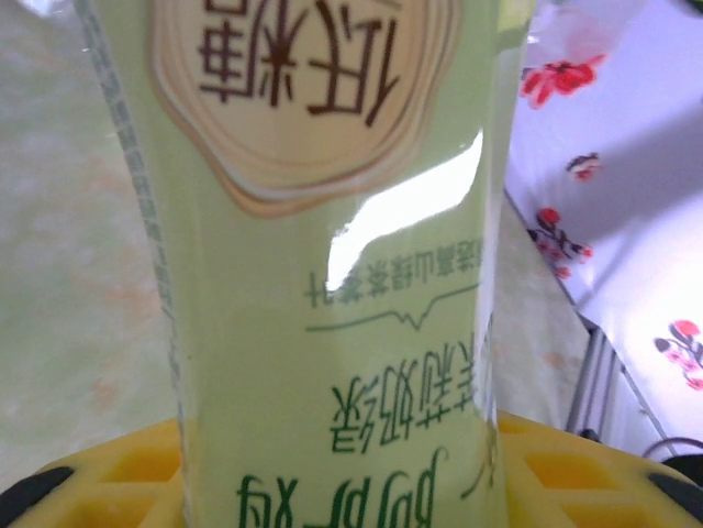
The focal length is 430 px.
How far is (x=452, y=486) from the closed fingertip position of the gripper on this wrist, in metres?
0.039

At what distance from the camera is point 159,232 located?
0.054 metres

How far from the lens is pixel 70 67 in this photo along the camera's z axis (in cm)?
25.6

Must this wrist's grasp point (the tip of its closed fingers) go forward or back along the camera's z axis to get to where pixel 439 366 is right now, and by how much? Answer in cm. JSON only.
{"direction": "back", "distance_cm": 3.5}

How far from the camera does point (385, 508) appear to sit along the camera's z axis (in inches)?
2.13

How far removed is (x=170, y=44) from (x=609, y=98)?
0.650 m

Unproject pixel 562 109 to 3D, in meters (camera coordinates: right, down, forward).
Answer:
(0.291, -0.212, 0.589)

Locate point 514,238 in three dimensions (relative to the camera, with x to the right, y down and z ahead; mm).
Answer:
(224, -35, 591)

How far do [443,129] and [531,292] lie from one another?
552 mm

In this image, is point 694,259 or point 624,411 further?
point 624,411

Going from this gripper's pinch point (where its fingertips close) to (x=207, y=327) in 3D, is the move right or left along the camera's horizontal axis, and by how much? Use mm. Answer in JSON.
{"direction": "left", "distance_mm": 19}

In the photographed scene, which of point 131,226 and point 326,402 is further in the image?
point 131,226

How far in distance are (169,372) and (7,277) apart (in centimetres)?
8.6

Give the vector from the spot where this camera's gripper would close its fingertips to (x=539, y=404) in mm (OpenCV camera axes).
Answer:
(204, 123, 371)

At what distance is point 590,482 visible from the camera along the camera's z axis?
0.066 meters

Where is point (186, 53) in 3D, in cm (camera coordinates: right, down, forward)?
(-1.7, -2.2, 4.5)

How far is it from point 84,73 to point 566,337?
1.950 ft

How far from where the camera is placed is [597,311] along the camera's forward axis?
669 mm

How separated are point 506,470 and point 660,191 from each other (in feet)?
2.110

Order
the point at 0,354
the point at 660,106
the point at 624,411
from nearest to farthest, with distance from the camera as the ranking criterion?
the point at 0,354 → the point at 660,106 → the point at 624,411

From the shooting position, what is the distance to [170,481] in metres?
0.061

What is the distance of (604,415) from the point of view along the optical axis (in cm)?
56.4

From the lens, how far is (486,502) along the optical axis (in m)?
0.060

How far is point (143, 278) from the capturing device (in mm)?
237

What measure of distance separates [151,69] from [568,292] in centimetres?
73.7

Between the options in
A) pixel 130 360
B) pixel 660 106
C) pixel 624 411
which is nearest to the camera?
pixel 130 360

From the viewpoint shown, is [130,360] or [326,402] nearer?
[326,402]
